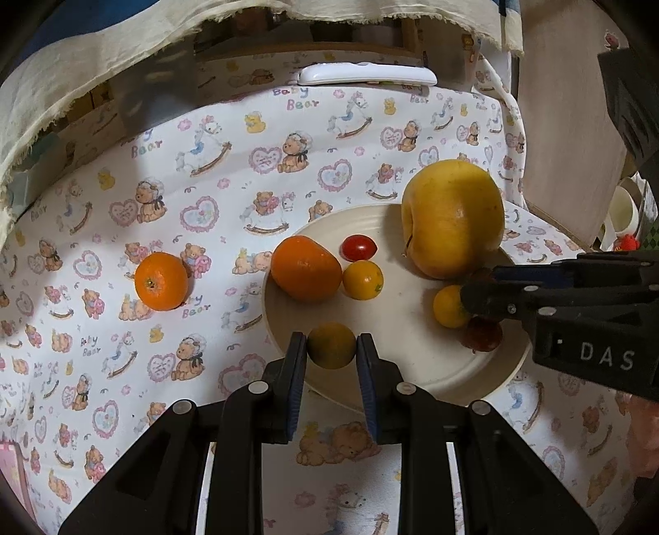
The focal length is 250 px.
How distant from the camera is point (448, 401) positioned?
0.368 ft

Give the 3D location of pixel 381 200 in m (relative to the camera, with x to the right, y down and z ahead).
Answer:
(0.060, -0.084, 0.273)

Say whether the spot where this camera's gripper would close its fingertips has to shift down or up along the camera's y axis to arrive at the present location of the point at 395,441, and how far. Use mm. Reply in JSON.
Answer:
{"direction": "down", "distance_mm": 18}

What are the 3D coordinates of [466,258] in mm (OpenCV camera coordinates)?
(91, -11, 148)

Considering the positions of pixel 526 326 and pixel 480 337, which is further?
pixel 480 337

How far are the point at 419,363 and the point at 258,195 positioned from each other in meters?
0.18

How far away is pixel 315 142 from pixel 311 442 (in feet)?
0.74

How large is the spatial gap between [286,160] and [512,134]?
35.8 cm

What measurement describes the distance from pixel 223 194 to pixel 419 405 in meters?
0.21

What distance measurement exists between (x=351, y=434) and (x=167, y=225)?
0.696ft

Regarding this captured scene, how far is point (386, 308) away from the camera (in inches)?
6.91

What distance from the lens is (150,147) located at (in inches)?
5.50

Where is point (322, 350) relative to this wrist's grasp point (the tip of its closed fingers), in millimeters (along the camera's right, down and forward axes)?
(-2, 0, -17)

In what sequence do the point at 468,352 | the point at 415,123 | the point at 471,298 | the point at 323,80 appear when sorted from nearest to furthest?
the point at 471,298
the point at 468,352
the point at 323,80
the point at 415,123

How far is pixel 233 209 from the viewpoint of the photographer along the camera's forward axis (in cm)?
20.8

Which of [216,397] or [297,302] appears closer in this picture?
[216,397]

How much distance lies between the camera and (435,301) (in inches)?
6.12

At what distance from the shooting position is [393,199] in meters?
0.28

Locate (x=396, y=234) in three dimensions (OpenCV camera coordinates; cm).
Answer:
(6.3, -3.8, 22.7)

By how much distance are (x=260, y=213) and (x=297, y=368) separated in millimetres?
168

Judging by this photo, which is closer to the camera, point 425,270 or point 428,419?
point 428,419

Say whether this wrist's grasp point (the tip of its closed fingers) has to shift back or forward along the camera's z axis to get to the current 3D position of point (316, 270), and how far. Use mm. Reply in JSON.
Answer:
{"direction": "forward", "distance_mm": 29}

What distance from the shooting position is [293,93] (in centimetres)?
16.8

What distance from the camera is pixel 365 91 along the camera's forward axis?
18.7 cm

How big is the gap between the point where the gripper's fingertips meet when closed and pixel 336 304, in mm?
52

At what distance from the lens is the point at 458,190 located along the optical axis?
0.449 ft

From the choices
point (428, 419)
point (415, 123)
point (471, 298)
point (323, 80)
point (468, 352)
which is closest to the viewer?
point (428, 419)
